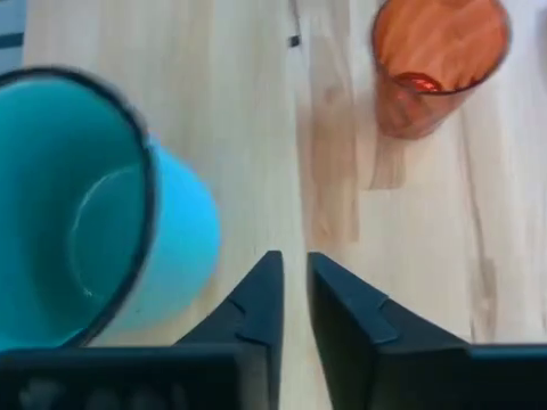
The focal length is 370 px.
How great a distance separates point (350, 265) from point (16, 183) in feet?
0.88

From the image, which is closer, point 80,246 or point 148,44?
point 80,246

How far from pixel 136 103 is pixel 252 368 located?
0.25 metres

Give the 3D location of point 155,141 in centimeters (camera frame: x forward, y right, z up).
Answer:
(23.9, -7.7, 4.1)

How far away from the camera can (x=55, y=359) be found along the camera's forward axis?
0.107 feet

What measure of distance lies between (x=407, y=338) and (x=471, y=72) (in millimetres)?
289

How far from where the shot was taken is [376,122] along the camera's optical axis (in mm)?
370

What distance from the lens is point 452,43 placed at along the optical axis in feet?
0.98

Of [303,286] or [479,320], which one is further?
[479,320]

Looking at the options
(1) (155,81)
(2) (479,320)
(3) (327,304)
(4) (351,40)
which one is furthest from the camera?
(4) (351,40)

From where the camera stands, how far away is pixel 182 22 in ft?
0.85

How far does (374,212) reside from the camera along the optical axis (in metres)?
0.35

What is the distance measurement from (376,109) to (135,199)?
24.8cm

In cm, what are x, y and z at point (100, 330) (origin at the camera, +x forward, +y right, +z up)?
(11.7, -5.5, -4.0)

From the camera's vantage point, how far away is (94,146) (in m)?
0.18

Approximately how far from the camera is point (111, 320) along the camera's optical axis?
0.12m

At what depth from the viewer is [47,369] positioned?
0.107 feet

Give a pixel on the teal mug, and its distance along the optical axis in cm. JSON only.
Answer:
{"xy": [21, 216], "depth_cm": 17.8}
